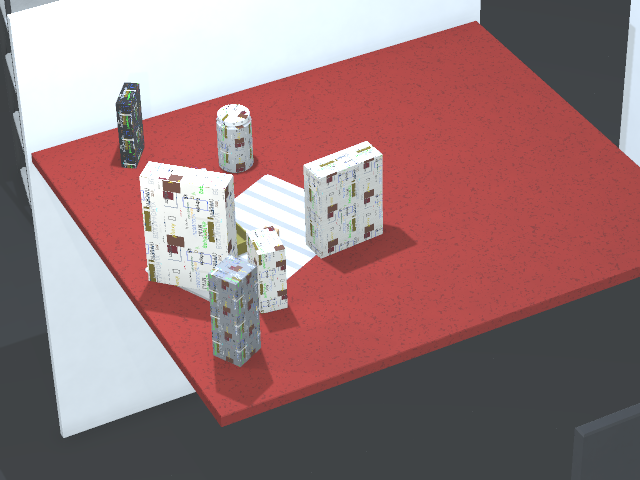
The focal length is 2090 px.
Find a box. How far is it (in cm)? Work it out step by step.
Location: (234, 310)
Endpoints: (231, 256), (237, 365)
Span in the image = sqrt((237 - 231)^2 + (365 - 256)^2) = 109 px
Physical span ≈ 23.8 cm
Depth = focal length * physical span / span in the image = 2090 * 23.8 / 109 = 456.3 cm
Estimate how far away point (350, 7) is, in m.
5.242
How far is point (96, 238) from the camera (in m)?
4.750
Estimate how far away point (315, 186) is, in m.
4.566
